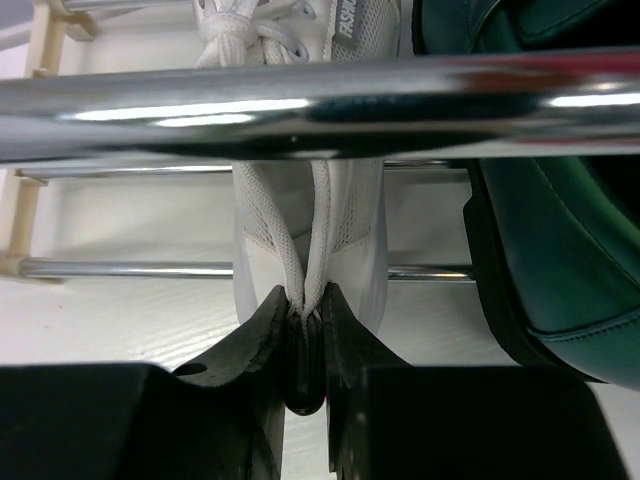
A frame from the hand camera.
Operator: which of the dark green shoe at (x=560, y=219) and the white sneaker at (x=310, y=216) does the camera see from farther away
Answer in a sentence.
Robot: Between the dark green shoe at (x=560, y=219) and the white sneaker at (x=310, y=216), the one lying at greater depth is the white sneaker.
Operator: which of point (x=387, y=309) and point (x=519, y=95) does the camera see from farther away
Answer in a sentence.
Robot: Between point (x=387, y=309) and point (x=519, y=95), the one lying at greater depth is point (x=387, y=309).
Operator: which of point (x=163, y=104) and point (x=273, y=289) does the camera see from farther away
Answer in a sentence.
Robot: Between point (x=163, y=104) and point (x=273, y=289), the one lying at greater depth is point (x=273, y=289).
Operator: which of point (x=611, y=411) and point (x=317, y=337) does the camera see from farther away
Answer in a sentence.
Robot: Between point (x=611, y=411) and point (x=317, y=337), the one lying at greater depth is point (x=611, y=411).
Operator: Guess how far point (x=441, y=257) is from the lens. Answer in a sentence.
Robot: In camera coordinates, point (x=441, y=257) has a depth of 22.0 centimeters.
